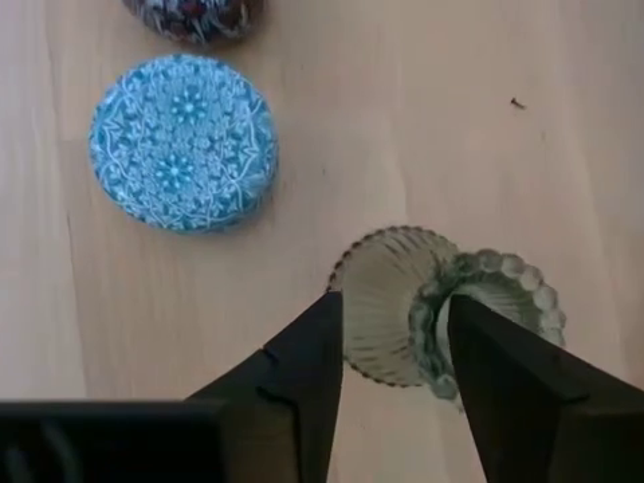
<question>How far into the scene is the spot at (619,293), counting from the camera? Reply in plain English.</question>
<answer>I'd estimate 19.2 cm.</answer>
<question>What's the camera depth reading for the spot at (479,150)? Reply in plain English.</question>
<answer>19.5 cm, roughly.</answer>
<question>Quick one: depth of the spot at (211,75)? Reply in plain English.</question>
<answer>Somewhere near 15.2 cm.</answer>
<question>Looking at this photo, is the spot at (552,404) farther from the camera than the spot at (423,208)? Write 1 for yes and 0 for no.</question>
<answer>0</answer>
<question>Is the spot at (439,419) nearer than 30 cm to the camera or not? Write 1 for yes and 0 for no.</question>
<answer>1</answer>
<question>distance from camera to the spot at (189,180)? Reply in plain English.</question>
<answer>Depth: 14.8 cm.</answer>
